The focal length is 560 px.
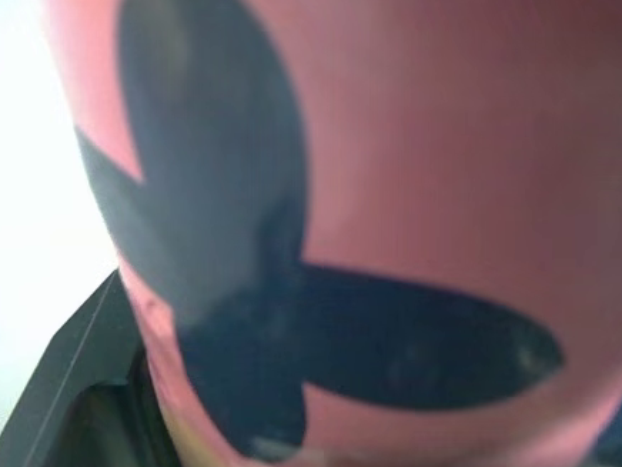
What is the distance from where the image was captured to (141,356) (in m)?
0.066

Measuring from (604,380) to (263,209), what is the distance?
0.037m

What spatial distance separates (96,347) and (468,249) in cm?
4.4

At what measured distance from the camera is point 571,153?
4.0cm

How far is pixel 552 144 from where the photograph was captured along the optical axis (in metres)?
0.040

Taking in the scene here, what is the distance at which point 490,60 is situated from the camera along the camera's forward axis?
0.037 meters

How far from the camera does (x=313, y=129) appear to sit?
42 millimetres

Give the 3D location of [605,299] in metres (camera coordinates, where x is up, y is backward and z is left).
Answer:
(-0.006, -0.048, -0.025)

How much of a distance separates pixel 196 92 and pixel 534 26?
0.082ft

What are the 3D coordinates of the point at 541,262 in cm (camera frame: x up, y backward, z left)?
(-0.2, -4.5, -1.9)

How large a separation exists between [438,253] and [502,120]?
0.012m

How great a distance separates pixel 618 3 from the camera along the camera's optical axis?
36 mm

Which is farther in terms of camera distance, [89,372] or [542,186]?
[89,372]

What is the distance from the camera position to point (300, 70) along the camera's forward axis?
0.131 ft

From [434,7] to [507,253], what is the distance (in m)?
0.020

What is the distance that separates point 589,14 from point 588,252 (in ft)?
0.062

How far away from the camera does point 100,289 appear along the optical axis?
0.073 meters

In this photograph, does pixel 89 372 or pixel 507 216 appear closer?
pixel 507 216

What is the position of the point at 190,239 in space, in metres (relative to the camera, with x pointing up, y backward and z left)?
(0.000, -0.052, 0.011)

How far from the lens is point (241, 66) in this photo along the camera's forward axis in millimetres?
41
